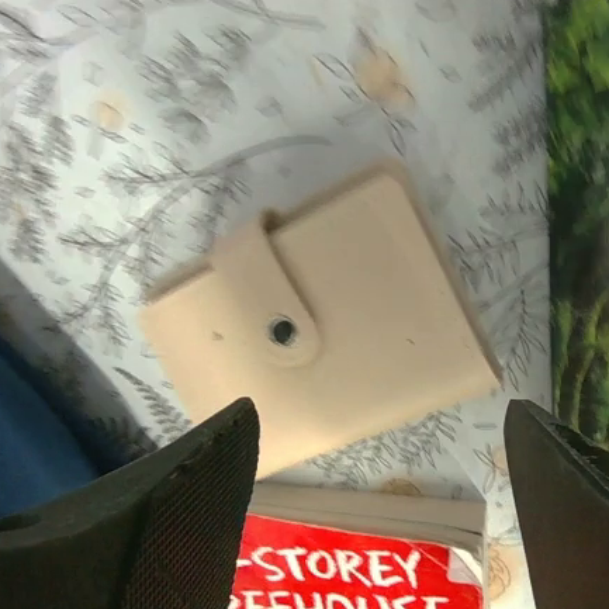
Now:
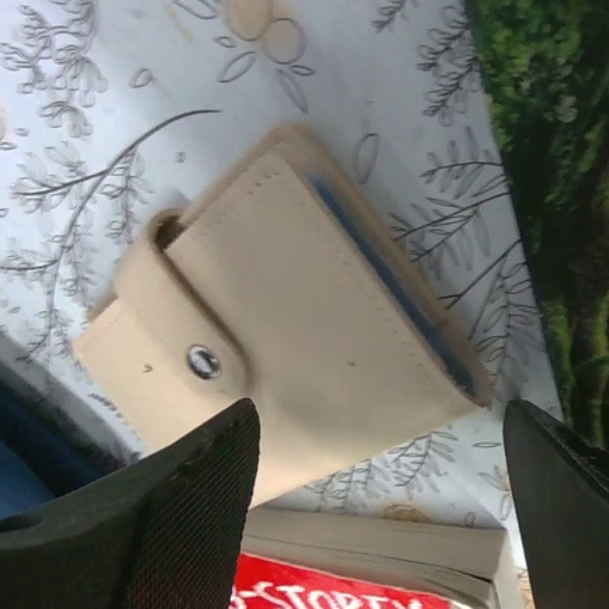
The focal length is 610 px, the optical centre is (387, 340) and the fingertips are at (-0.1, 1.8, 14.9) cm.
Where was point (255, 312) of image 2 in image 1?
[337, 295]
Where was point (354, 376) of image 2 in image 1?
[411, 351]
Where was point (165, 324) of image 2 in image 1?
[255, 297]
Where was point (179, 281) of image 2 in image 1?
[278, 262]
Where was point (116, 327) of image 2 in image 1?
[196, 297]
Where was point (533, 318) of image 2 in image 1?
[540, 324]
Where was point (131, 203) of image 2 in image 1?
[226, 201]
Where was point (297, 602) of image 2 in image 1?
[293, 566]
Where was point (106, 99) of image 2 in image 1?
[233, 118]
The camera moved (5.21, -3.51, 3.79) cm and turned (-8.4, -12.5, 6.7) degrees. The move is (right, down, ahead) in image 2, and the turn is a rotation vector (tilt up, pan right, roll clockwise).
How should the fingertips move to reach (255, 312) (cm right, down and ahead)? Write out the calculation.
Same point in image 1: (337, 295)
Lens distortion: small
Corrected for the turn = (337, 295) rotated by (8.4, 12.5, -6.7) degrees = (461, 201)
Parallax in x = 461 − 255 = 206 px
Pixels from centre = 461 − 387 = 74 px
Depth = (focal length × move right − pixels from centre × move ahead) ÷ parallax = (610 × 5.21 − 74 × 3.79) ÷ 206 = (3178.1 − 280.46) ÷ 206 = 2897.64 ÷ 206 = 14.1 cm
Right of the camera = (x − centre x) × depth ÷ focal length = (255 − 387) × 14.1 ÷ 610 = -3.1 cm
Down from the camera = (y − centre y) × depth ÷ focal length = (312 − 340) × 14.1 ÷ 610 = -0.6 cm
From the fingertips = (right, down, depth) − fingertips = (-3.1, -0.6, 14.1) − (-0.1, 1.8, 14.9) = (-3.0, -2.4, -0.8) cm
Between the fingers? no
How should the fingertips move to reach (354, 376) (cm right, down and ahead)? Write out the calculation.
Same point in image 1: (411, 351)
Lens distortion: small
Corrected for the turn = (411, 351) rotated by (8.4, 12.5, -6.7) degrees = (544, 249)
Parallax in x = 544 − 354 = 190 px
Pixels from centre = 544 − 387 = 157 px
Depth = (focal length × move right − pixels from centre × move ahead) ÷ parallax = (610 × 5.21 − 157 × 3.79) ÷ 190 = (3178.1 − 595.03) ÷ 190 = 2583.07 ÷ 190 = 13.6 cm
Right of the camera = (x − centre x) × depth ÷ focal length = (354 − 387) × 13.6 ÷ 610 = -0.7 cm
Down from the camera = (y − centre y) × depth ÷ focal length = (376 − 340) × 13.6 ÷ 610 = 0.8 cm
From the fingertips = (right, down, depth) − fingertips = (-0.7, 0.8, 13.6) − (-0.1, 1.8, 14.9) = (-0.6, -1.0, -1.3) cm
Between the fingers? maybe
